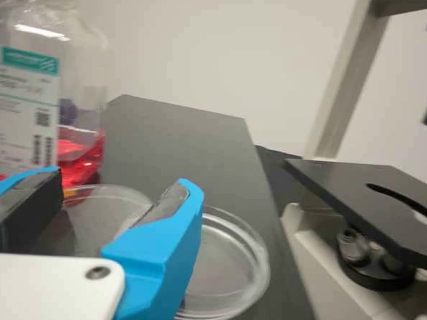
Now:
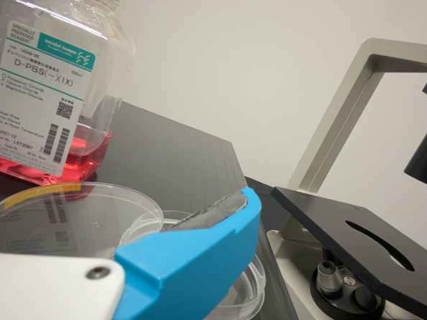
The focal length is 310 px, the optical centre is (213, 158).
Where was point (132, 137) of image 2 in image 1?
[133, 132]
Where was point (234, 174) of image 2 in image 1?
[241, 153]
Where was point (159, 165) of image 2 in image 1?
[159, 156]
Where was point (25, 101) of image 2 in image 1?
[4, 116]
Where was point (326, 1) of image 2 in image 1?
out of view
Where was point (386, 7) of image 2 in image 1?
out of view
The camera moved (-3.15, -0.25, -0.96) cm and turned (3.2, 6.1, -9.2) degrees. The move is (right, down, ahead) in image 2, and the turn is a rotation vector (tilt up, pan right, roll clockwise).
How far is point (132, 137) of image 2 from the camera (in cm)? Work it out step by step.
Match in image 1: (133, 132)
Lens distortion: small
Without the rotation = (133, 132) rotated by (-3.2, -6.1, 9.2) degrees = (101, 133)
Parallax in x = 101 - 132 = -31 px
Pixels from centre = 101 - 213 = -112 px
Depth = (focal length · move right - pixels from centre · move ahead) / parallax = (310 · (-3.15) - (-112) · (-0.96)) / (-31) = (-976.5 - 107.52) / (-31) = -1084.02 / (-31) = 35.0 cm
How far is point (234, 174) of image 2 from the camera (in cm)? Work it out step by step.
Match in image 1: (241, 153)
Lens distortion: small
Without the rotation = (241, 153) rotated by (-3.2, -6.1, 9.2) degrees = (207, 172)
Parallax in x = 207 - 234 = -27 px
Pixels from centre = 207 - 213 = -6 px
Depth = (focal length · move right - pixels from centre · move ahead) / parallax = (310 · (-3.15) - (-6) · (-0.96)) / (-27) = (-976.5 - 5.76) / (-27) = -982.26 / (-27) = 36.4 cm
